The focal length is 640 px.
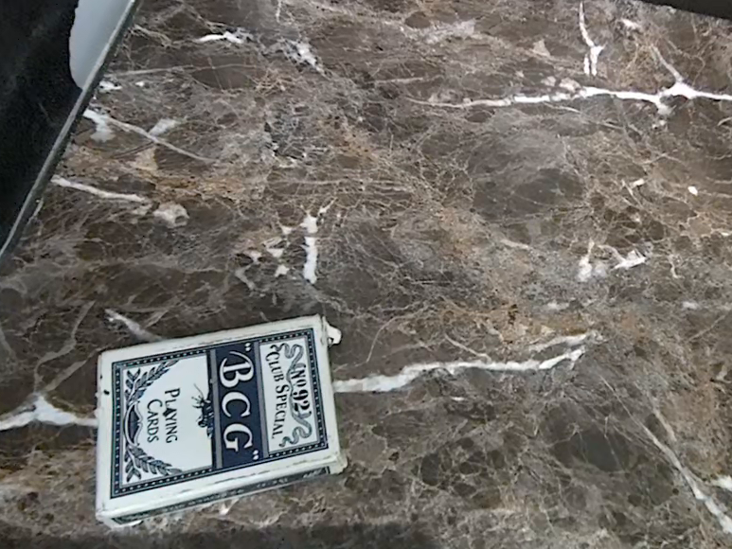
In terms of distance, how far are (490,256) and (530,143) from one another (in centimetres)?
8.5

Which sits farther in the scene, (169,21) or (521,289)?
(169,21)

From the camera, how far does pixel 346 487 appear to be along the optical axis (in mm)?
290

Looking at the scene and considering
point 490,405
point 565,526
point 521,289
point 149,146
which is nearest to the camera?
point 565,526

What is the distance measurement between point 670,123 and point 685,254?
0.100 metres

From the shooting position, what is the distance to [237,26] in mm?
432

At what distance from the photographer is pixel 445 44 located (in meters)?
0.427

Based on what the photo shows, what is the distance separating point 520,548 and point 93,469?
17.9 centimetres

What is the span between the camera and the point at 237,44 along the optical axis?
1.394 feet

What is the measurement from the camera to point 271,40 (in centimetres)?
42.8

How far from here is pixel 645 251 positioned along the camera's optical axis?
34.4 cm

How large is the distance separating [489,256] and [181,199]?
0.161 meters

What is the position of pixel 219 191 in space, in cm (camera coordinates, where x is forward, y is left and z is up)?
(37.0, 7.1, 4.1)

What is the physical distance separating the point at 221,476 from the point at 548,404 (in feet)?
0.477

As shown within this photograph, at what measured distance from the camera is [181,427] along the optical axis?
289 mm

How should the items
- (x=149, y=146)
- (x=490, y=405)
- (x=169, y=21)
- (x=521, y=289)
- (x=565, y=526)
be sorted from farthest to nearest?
1. (x=169, y=21)
2. (x=149, y=146)
3. (x=521, y=289)
4. (x=490, y=405)
5. (x=565, y=526)

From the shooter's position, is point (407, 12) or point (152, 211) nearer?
point (152, 211)

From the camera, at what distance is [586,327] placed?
0.322m

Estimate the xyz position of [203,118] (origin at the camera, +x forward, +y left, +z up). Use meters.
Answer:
(0.395, 0.084, 0.081)

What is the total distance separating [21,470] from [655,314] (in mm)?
294

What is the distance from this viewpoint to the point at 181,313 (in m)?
0.335

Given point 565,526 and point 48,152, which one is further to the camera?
point 48,152

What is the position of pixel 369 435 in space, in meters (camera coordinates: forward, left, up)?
(0.301, -0.004, -0.069)
